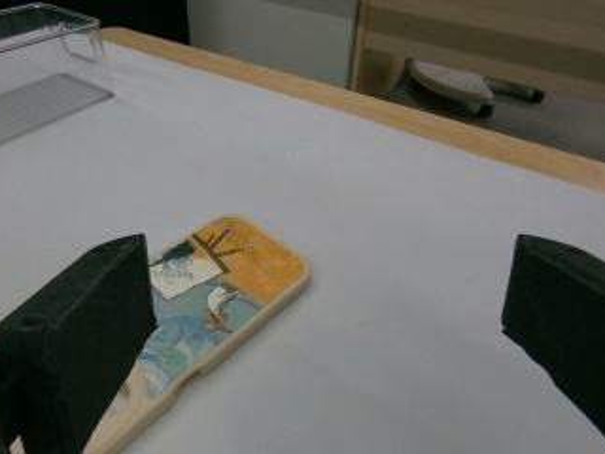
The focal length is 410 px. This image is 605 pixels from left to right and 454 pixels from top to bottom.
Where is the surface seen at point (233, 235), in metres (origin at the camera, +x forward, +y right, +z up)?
(0.263, -0.045, -0.006)

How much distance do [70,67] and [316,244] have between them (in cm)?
30.0

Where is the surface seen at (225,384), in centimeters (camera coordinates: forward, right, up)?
(20.3, -3.8, -7.9)

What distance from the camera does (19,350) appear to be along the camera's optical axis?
59 millimetres

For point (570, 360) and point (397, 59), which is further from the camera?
point (397, 59)

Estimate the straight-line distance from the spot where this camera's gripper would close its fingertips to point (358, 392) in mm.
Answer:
119

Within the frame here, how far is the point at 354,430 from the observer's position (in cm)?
19.0

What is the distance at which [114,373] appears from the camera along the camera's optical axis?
3.00 inches

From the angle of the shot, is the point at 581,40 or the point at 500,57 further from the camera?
the point at 500,57

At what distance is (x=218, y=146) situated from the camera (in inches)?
14.33

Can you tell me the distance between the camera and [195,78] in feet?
1.548

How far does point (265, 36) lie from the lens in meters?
1.597

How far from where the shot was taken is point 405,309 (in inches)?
9.58

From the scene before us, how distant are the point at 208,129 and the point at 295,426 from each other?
0.283m

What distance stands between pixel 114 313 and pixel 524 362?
219mm

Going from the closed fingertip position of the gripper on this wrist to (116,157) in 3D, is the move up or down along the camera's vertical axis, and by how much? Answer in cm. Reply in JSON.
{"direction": "up", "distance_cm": 6.7}

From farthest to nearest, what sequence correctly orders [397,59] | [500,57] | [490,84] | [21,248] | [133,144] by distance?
[490,84] > [397,59] > [500,57] > [133,144] > [21,248]

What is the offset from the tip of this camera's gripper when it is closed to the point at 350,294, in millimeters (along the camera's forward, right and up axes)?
(137, 24, -32)

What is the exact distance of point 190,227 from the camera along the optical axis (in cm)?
28.5

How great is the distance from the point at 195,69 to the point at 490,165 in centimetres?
34.8

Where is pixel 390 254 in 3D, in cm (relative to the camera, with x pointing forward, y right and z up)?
(27.6, 5.8, -1.8)

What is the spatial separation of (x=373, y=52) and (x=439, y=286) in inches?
58.96

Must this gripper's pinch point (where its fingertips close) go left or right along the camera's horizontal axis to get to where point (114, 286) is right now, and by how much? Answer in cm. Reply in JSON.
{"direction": "left", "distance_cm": 4.1}

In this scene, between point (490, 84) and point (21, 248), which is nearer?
point (21, 248)

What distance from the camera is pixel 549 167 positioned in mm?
400

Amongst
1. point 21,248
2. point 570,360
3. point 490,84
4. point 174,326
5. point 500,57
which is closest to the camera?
point 570,360

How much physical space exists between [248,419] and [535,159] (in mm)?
370
